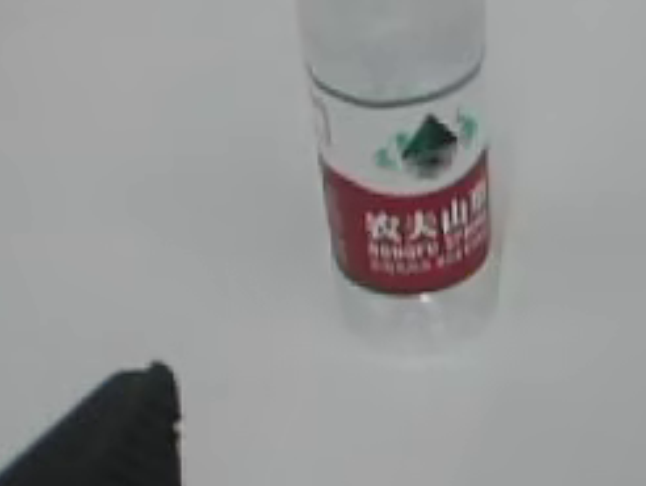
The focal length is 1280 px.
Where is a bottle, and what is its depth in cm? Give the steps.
Position in the image: (397, 64)
Edge pixels: (302, 44), (483, 35)
Apparent size = √((483 - 302)² + (44 - 35)²) = 181 px
Actual size ≈ 6.1 cm
Distance = focal length × actual size / apparent size = 1280 × 6.1 / 181 = 43.1 cm
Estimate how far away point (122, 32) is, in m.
0.681
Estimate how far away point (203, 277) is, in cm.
54.1
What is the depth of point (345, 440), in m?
0.475
